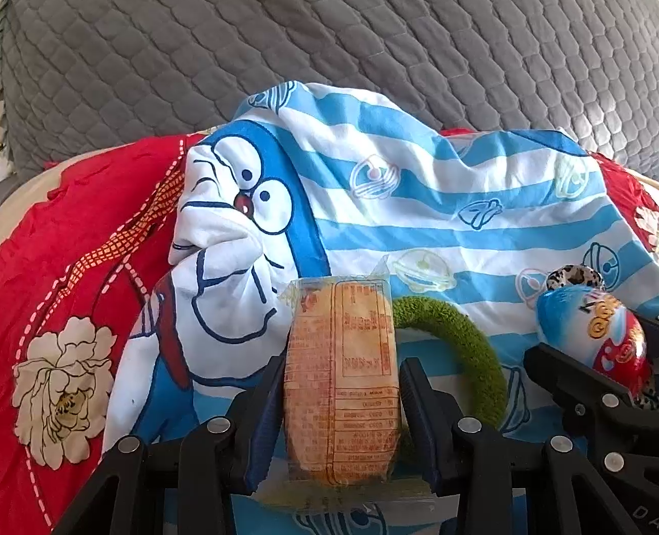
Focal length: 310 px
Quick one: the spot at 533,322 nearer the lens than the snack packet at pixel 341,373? No
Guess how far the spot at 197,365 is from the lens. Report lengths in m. About 0.124 m
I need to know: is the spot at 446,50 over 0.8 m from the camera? No
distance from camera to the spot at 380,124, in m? About 0.182 m
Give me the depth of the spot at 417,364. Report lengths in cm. About 10.6 cm
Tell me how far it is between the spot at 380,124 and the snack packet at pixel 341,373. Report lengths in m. About 0.153 m
